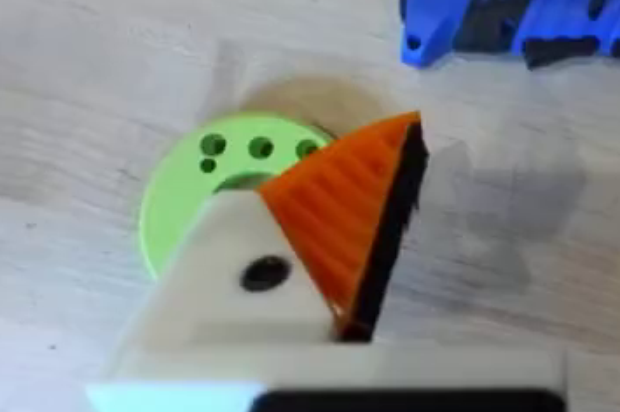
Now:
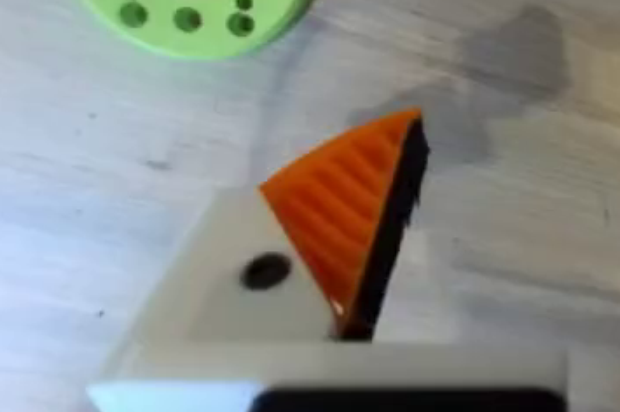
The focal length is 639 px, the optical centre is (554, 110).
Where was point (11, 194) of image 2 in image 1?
out of view
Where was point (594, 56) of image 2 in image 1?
out of view
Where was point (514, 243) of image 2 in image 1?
out of view
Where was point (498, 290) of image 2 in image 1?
out of view
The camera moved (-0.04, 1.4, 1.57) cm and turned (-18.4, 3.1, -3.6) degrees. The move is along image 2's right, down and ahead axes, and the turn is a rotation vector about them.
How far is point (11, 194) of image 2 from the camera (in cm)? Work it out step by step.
Match in image 1: out of view, so can't triangulate
Depth by eye ≈ 26.7 cm
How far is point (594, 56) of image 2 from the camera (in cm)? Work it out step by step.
Match in image 1: out of view, so can't triangulate
Depth by eye ≈ 30.8 cm
